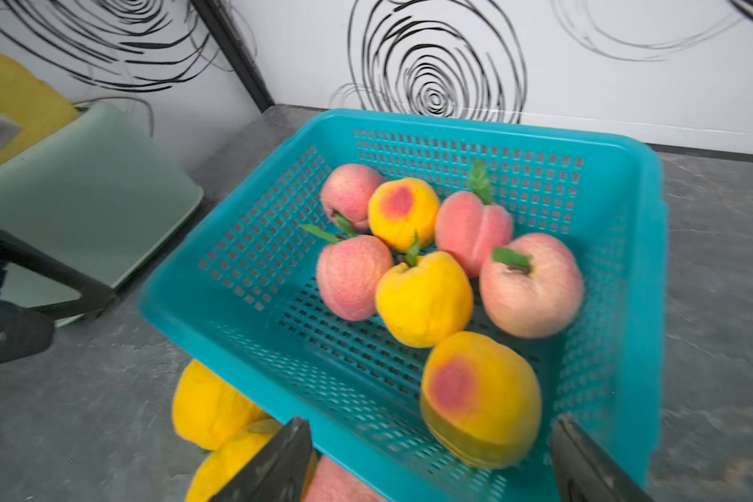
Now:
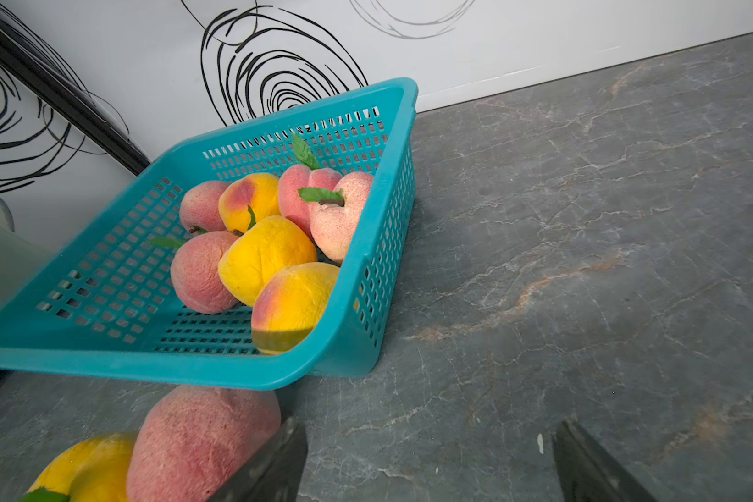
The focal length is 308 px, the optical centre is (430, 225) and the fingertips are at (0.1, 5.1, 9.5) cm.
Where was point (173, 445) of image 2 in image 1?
out of view
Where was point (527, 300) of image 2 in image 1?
[738, 481]
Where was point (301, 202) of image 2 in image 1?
[471, 245]
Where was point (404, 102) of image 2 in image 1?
[647, 183]
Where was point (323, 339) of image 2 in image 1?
out of view
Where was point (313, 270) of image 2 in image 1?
[510, 364]
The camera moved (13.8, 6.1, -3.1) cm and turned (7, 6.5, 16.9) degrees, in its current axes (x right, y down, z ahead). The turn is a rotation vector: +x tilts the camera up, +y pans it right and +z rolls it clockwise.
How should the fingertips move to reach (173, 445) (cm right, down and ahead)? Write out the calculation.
Match in image 1: out of view, so can't triangulate
Depth by eye ≈ 17.1 cm
Right of the camera ≈ -14.3 cm
Down from the camera ≈ 11.4 cm
From the fingertips = (right, down, depth) - fingertips = (-14.3, 11.4, 17.1) - (0.1, 5.1, 9.5) = (-14.4, 6.3, 7.6) cm
Would closing now pinch that exact spot? no
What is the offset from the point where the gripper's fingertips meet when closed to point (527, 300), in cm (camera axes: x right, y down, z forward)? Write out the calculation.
Match in image 1: (738, 481)
Lens distortion: small
Corrected for the turn = (738, 481) rotated by (-7, -6.5, -16.9) degrees = (760, 417)
Parallax in x = 760 - 527 = 233 px
Pixels from centre = 760 - 430 = 330 px
Depth = (focal length · move right - pixels from centre · move ahead) / parallax = (308 · 13.8 - 330 · (-3.1)) / 233 = (4250.4 - (-1023)) / 233 = 5273.4 / 233 = 22.6 cm
Right of the camera ≈ 7.1 cm
Down from the camera ≈ 5.1 cm
From the fingertips = (right, down, depth) - fingertips = (7.1, 5.1, 22.6) - (0.1, 5.1, 9.5) = (7.0, 0.0, 13.1) cm
Would closing now pinch that exact spot? no
